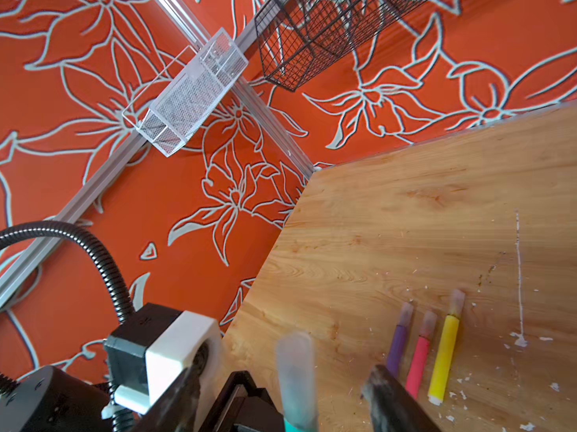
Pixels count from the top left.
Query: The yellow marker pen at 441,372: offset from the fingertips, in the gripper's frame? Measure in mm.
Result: 187 to the right, 194 down and 142 forward
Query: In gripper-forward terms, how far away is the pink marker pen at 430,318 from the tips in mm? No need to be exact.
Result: 202
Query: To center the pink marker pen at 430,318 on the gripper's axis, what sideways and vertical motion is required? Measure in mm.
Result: 200 to the right and 174 down
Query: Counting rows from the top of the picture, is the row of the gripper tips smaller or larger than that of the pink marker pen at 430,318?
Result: larger
